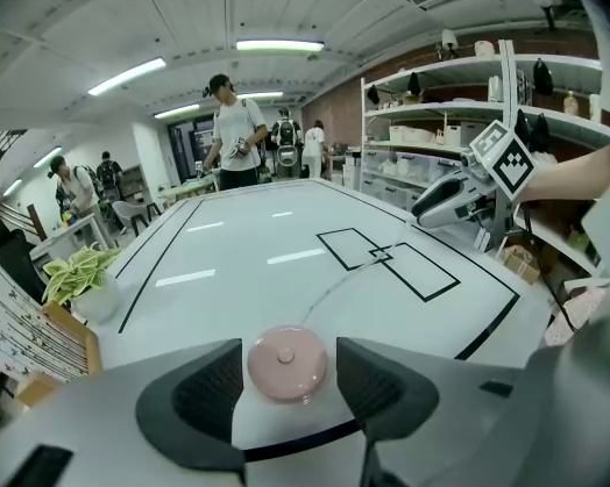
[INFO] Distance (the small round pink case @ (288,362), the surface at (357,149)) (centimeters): 381.6
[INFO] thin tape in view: YES
